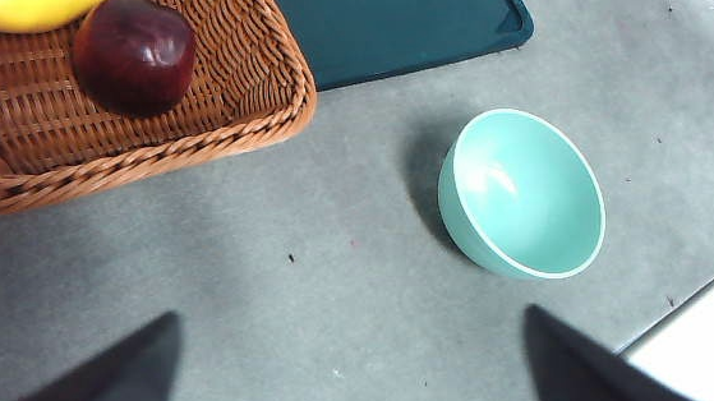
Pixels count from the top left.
Query: Where would you grab the bowl at <521, 210>, its right or left side, to pull it in toward the middle of the image?
Result: Left.
Query: With the least rotation, the arm should get the red apple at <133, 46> off the edge of the image. Should the camera yaw right or left?
Result: Right.
Query: To come at the red apple from its side facing away from the gripper, should you approach it from its left or right, in the camera's view?
Result: Left.
